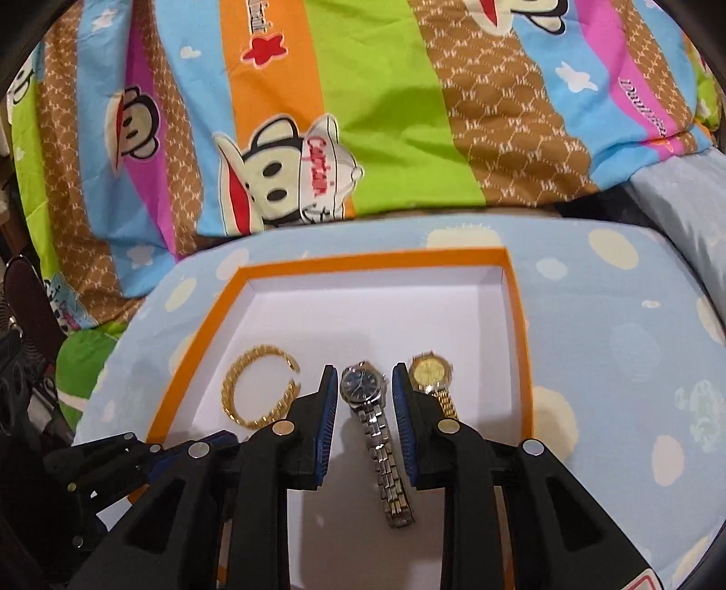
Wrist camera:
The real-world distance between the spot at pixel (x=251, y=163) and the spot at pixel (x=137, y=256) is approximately 352 millimeters.
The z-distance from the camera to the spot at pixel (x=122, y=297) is 423 millimeters.
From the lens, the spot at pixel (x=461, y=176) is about 286 millimeters away.
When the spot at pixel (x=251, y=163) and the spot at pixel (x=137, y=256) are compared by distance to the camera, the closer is the spot at pixel (x=251, y=163).
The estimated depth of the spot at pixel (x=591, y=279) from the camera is 151 millimeters.
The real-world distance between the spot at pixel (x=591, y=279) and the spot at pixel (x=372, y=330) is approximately 162 millimeters.
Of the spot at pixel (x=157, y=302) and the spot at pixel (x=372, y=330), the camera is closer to the spot at pixel (x=372, y=330).
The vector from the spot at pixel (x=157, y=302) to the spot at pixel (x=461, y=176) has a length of 413 millimeters.
